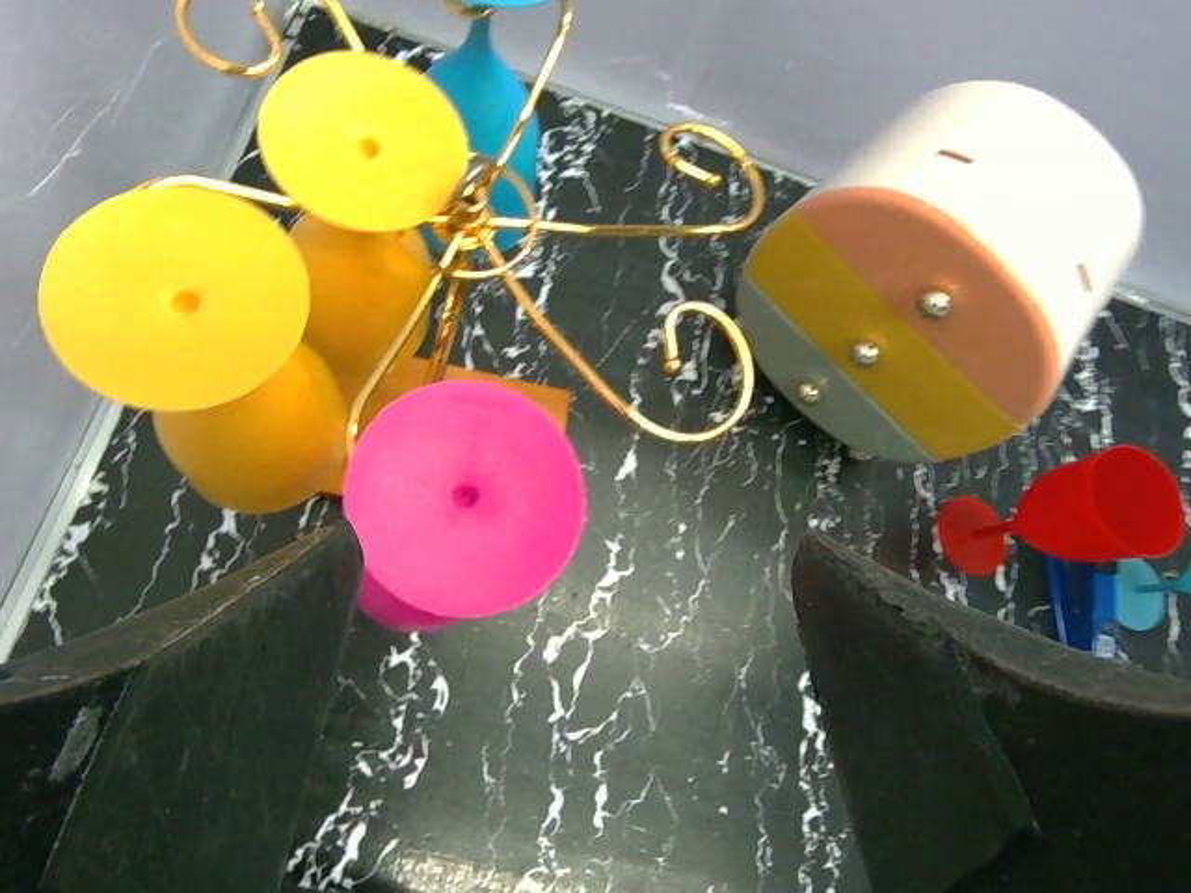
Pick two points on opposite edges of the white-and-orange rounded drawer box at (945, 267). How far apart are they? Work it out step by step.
Real size ~ 20.3 cm
Opposite edges: (853, 160), (1054, 394)
Apparent size = sqrt((1054 - 853)**2 + (394 - 160)**2) = 308 px
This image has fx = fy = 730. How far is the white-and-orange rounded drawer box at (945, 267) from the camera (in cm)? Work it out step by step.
Depth = focal length * real size / apparent size = 730 * 20.3 / 308 = 48.1 cm
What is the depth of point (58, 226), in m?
0.450
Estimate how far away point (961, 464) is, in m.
0.695
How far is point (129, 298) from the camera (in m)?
0.217
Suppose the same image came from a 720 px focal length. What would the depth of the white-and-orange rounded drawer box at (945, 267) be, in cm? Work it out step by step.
Depth = focal length * real size / apparent size = 720 * 20.3 / 308 = 47.5 cm
